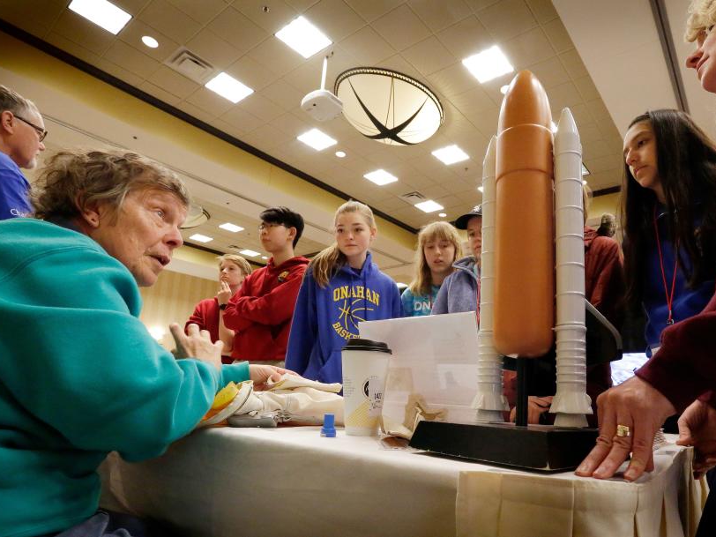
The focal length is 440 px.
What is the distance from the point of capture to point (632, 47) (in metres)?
3.70

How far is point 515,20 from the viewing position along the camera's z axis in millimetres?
4080

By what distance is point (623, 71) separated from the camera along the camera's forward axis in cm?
400

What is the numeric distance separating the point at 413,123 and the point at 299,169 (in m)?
2.92

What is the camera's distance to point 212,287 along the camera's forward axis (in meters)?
13.4

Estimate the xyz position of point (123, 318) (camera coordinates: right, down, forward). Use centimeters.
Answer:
(-33, 7, 65)

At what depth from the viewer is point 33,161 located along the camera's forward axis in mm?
2291

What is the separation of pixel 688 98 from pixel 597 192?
342 cm

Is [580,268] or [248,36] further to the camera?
[248,36]

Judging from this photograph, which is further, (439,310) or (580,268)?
(439,310)

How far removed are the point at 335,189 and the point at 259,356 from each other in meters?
5.59

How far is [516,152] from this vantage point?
0.63 meters

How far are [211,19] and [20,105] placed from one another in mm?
2763

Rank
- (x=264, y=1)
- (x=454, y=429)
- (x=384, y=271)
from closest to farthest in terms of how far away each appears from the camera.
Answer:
(x=454, y=429) < (x=264, y=1) < (x=384, y=271)

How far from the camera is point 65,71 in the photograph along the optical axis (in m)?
5.17

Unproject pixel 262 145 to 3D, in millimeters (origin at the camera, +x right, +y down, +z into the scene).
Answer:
(-1417, -1847, 6692)

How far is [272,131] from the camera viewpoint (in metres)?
6.30

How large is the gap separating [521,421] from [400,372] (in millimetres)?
322

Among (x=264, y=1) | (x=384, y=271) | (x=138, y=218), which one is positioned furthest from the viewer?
(x=384, y=271)

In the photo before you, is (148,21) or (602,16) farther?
(148,21)

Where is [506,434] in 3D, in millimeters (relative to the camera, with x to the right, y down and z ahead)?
(175, 194, 507)

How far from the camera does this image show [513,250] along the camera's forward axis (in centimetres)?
59

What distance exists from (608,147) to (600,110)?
97cm
